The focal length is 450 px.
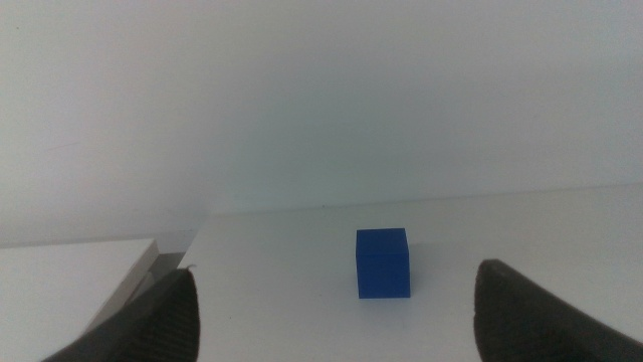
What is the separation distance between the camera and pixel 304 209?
25.75 inches

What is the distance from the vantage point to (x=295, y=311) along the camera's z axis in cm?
44.5

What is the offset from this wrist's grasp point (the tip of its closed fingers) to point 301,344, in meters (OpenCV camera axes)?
(-0.021, 0.112, 0.282)

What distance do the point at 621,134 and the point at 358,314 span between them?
431mm

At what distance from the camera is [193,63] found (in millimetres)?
579

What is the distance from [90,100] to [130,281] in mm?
247

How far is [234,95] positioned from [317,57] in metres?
0.12

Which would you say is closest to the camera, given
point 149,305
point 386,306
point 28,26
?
point 149,305

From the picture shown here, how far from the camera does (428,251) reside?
52.0 centimetres

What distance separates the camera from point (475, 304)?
118 mm

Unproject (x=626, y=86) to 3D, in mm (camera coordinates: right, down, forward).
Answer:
(379, -117, 567)

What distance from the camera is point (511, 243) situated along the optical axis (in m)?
0.52

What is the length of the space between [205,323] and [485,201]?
39.6cm

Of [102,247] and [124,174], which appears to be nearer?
[102,247]

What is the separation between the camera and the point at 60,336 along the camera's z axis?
0.44m

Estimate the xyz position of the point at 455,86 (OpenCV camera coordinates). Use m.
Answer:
(0.170, -0.119, 0.578)

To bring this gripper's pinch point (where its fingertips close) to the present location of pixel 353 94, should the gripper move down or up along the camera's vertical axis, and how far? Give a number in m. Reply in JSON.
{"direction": "up", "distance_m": 0.143}

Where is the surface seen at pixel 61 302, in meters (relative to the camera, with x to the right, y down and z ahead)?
(-0.279, 0.131, 0.493)

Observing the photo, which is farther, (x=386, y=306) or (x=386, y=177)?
(x=386, y=177)

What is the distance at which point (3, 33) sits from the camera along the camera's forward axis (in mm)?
573

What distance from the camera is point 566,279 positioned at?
446 millimetres

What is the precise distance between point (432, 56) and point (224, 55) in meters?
0.26

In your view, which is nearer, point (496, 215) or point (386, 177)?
point (496, 215)

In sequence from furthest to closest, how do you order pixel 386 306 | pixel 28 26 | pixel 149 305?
pixel 28 26 > pixel 386 306 > pixel 149 305

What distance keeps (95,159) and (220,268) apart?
258 mm

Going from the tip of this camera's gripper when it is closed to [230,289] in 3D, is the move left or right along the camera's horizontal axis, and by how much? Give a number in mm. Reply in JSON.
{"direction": "left", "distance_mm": 101}

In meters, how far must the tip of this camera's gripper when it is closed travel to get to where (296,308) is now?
0.34
